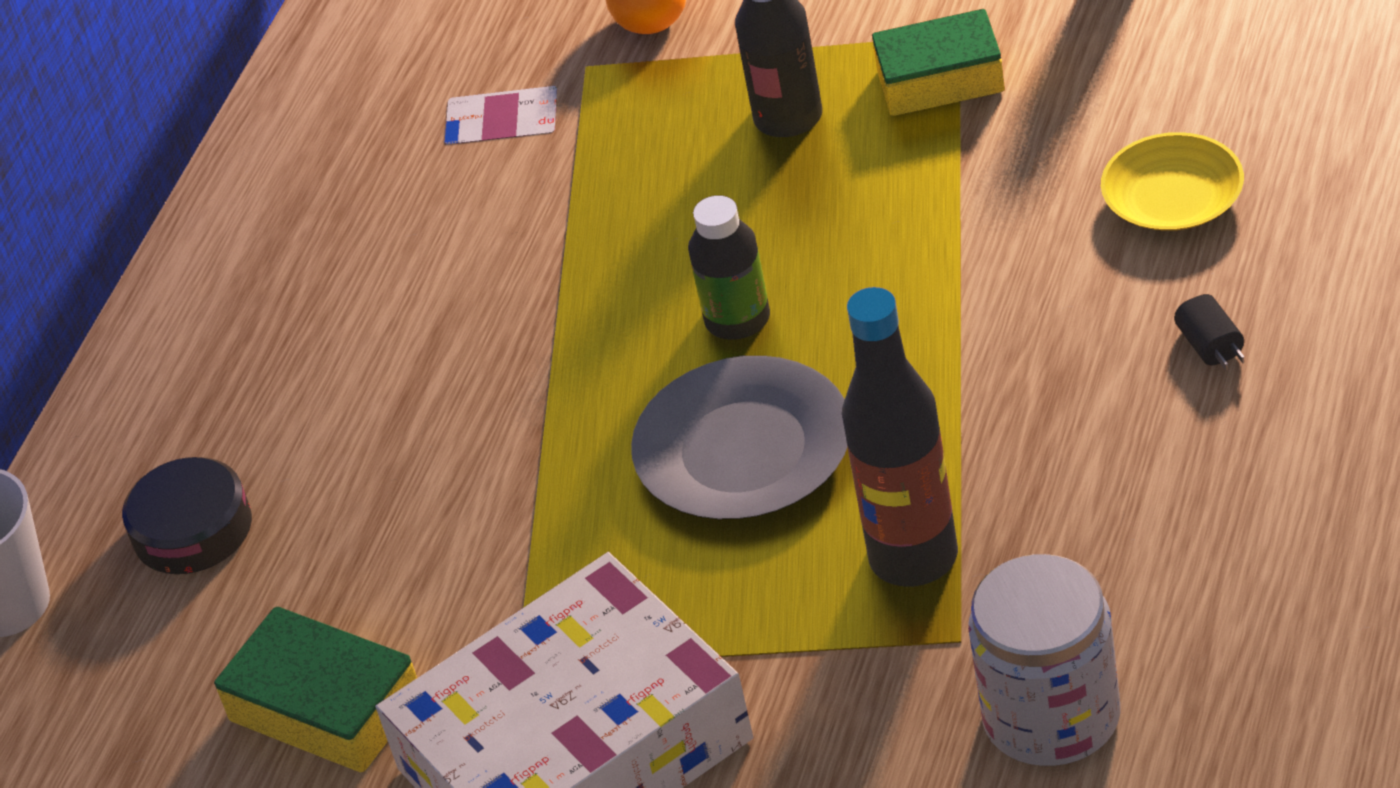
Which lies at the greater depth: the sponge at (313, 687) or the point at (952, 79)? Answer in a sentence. Seen from the camera, of the sponge at (313, 687) and the point at (952, 79) the further one is the point at (952, 79).
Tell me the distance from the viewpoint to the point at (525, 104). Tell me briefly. The depth at the point at (525, 104) is 263 cm.
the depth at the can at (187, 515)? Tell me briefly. The can at (187, 515) is at a depth of 233 cm.
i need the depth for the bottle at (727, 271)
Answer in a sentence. The camera sees the bottle at (727, 271) at a depth of 236 cm.
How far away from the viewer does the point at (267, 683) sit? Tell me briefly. The depth of the point at (267, 683) is 220 cm.
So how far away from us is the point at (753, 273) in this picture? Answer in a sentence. The point at (753, 273) has a depth from the camera of 238 cm.
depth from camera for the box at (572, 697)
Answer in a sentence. Relative to the camera, the box at (572, 697) sits at a depth of 212 cm.
